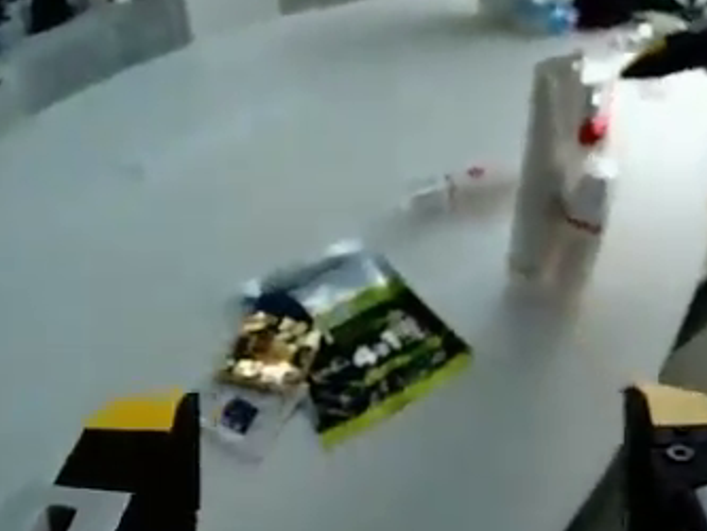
The camera depth at the point at (x=593, y=453) is 0.231 m.
Seen from the camera, the point at (x=328, y=281) lies at a depth of 0.365 m.
The range from the camera to the point at (x=113, y=168) is 0.554 m.
In this image, the depth of the point at (x=640, y=423) is roughly 0.087 m.
The estimated depth of the point at (x=608, y=470) from the camera is 0.222 m.
The point at (x=529, y=309) sits 0.321 m from the camera.
The estimated depth of the point at (x=349, y=58) from the camera is 0.780 m.
